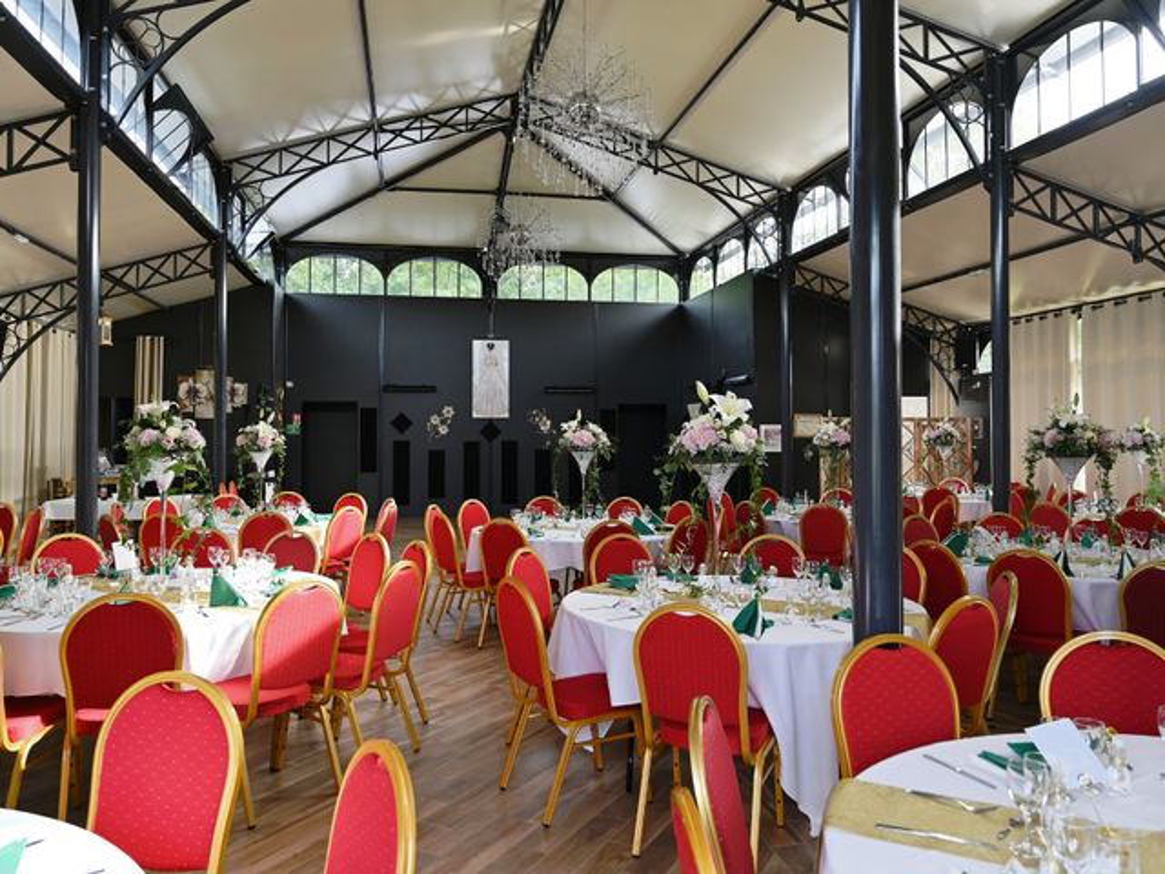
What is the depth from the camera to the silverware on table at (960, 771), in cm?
209.8
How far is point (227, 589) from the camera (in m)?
4.098
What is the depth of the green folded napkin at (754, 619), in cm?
352.6
